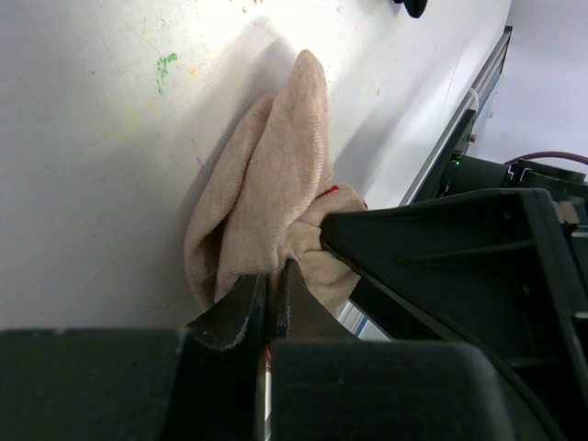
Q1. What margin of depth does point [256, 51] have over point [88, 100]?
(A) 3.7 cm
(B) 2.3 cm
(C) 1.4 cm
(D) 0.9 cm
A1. A

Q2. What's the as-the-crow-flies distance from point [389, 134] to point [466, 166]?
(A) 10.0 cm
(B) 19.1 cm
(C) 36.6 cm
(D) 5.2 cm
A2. B

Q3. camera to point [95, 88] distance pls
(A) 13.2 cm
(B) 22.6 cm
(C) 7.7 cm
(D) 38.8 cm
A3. C

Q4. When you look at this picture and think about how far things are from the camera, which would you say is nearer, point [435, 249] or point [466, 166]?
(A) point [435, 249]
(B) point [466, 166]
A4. A

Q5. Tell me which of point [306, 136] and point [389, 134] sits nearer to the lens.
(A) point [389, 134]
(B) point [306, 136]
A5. B

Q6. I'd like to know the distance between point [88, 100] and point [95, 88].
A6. 0.3 cm

